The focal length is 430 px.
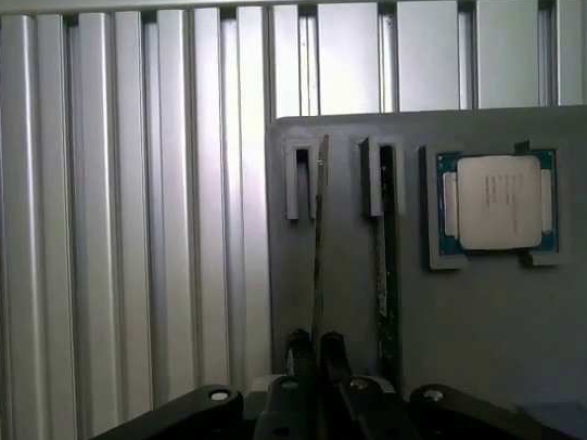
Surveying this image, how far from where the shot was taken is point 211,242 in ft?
0.697

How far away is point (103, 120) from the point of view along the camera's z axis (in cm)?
21.1

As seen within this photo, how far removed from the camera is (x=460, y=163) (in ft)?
0.629

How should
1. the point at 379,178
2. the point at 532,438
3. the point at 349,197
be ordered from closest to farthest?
the point at 532,438, the point at 379,178, the point at 349,197

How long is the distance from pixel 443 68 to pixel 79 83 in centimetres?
18.2

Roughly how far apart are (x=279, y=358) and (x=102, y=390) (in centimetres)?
9.2

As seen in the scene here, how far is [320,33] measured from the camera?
212mm

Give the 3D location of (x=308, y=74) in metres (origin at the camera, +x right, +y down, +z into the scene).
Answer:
(0.007, -0.073, 0.213)

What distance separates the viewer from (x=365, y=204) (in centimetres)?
19.6

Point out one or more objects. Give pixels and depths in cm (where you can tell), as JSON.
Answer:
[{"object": "grey holder", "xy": [476, 328], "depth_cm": 20.5}, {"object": "slatted table", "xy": [96, 232], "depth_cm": 21.1}, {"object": "ram", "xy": [319, 242]}, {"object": "processor", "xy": [498, 204], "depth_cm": 19.1}]

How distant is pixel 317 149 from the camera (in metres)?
0.193

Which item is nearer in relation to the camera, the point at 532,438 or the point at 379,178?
the point at 532,438

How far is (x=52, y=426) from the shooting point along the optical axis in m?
0.210

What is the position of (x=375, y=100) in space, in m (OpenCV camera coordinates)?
(0.040, -0.059, 0.212)

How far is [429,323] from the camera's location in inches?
8.07

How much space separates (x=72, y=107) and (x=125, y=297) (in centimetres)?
10.0

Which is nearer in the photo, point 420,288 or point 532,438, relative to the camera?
point 532,438

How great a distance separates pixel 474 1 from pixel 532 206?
0.106m
